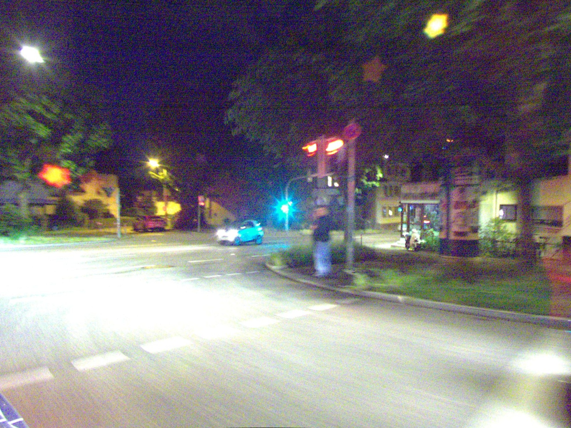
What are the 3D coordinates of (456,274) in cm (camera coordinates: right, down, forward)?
(299, 102, 641)

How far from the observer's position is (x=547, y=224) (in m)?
16.5

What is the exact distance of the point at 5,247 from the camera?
1546 centimetres

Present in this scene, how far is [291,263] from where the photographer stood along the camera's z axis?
1132 cm

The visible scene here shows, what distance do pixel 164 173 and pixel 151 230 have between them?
1085cm

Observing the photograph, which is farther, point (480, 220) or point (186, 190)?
point (186, 190)

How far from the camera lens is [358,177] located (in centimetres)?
1742

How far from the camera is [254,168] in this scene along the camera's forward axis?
41.3 meters

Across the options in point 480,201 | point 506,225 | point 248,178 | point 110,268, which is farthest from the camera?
point 248,178

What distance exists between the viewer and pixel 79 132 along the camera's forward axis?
19.6m

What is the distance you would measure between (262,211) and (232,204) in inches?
164

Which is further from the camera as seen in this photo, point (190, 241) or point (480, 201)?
point (190, 241)

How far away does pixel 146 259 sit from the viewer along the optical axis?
12533 millimetres

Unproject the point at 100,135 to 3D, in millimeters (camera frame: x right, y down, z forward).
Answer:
(-10905, -4493, 20446)

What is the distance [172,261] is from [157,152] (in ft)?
99.7

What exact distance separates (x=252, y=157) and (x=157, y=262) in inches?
921

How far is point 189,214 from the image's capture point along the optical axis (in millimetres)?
38741

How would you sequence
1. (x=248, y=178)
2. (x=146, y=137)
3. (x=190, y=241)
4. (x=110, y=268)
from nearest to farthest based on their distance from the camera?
(x=110, y=268)
(x=190, y=241)
(x=146, y=137)
(x=248, y=178)

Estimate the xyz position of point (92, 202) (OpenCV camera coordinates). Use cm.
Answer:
(-2670, -160, 4788)

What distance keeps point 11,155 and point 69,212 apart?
17.6m

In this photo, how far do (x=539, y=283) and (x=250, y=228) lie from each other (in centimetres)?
1757

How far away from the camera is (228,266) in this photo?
35.8 ft
